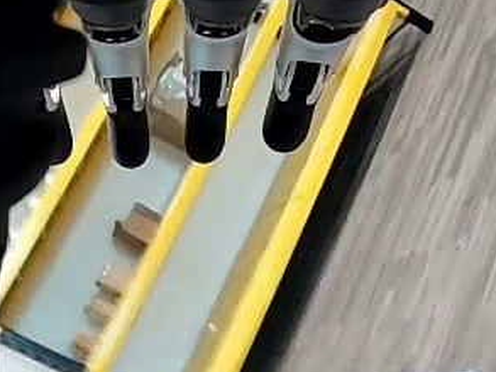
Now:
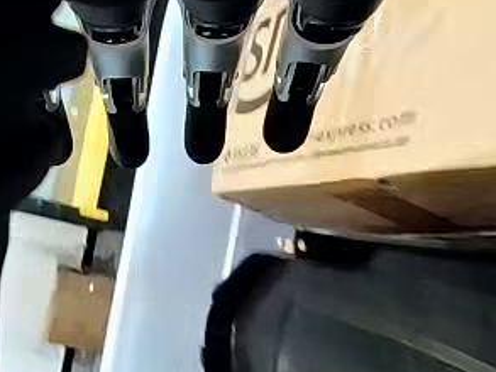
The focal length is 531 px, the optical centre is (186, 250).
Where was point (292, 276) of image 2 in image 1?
out of view
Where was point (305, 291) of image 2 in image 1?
out of view
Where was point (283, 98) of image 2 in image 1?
on the gripper
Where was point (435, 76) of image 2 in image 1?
out of view
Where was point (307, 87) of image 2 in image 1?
on the gripper
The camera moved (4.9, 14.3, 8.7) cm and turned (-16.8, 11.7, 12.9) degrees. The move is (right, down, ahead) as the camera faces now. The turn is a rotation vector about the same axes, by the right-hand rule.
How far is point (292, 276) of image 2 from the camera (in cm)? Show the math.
In image 1: out of view, so can't triangulate
Depth by eye ≈ 34.4 cm
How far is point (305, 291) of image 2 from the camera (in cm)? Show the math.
In image 1: out of view, so can't triangulate
Depth by eye ≈ 32.9 cm
